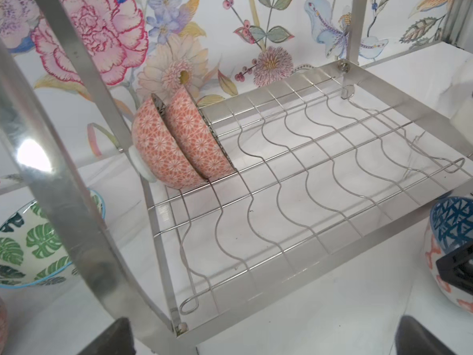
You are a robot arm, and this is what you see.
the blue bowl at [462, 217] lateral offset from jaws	right by 6.7 in
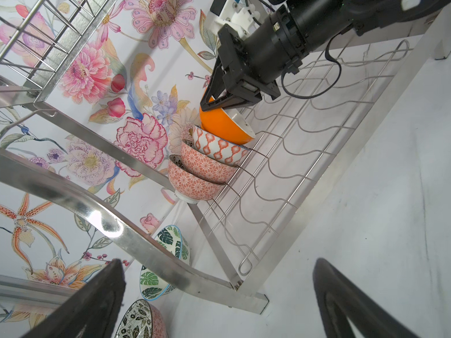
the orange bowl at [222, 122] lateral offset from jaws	right by 0.2 in
